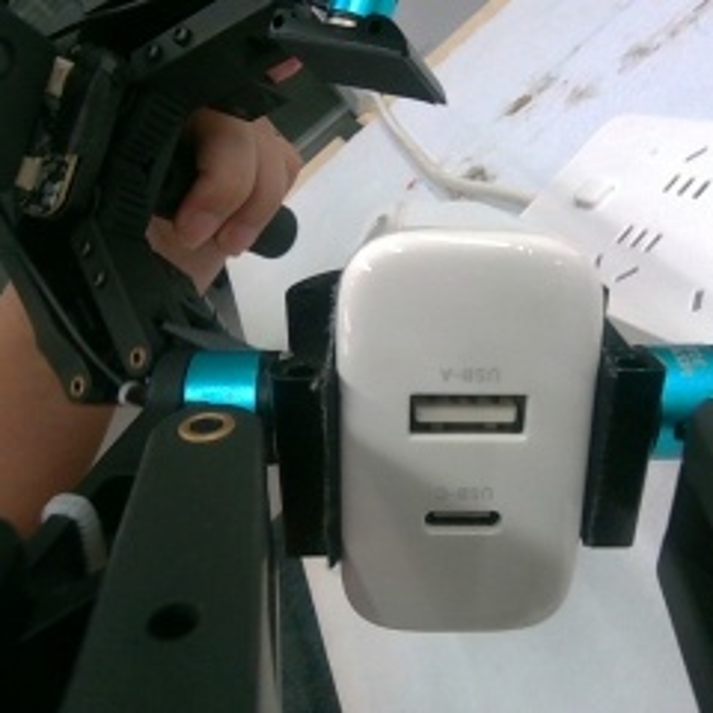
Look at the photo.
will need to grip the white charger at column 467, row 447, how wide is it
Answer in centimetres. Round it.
3
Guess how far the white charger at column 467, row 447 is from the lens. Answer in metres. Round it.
0.09
